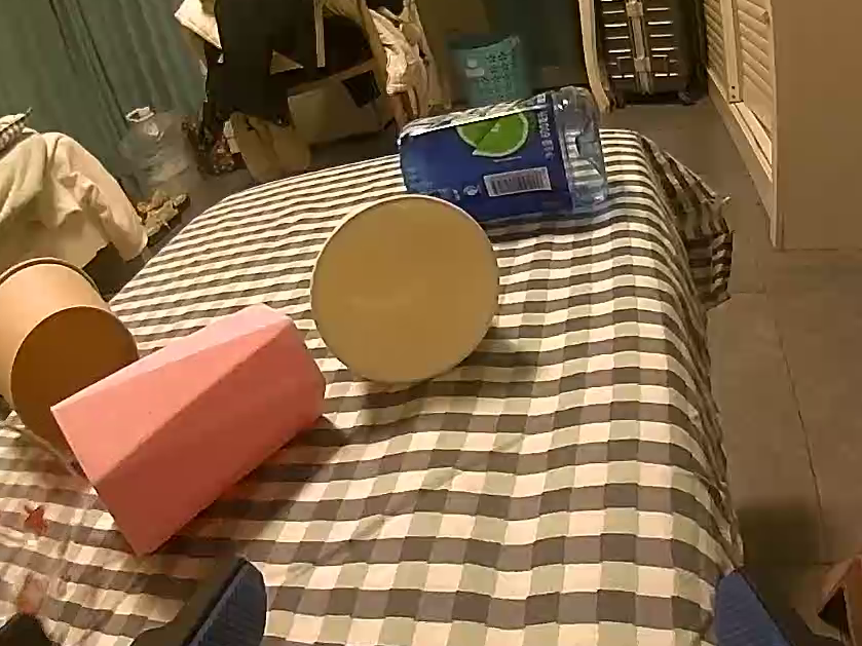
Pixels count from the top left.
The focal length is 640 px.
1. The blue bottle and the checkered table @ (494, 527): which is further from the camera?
the blue bottle
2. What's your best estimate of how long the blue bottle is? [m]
~0.109 metres
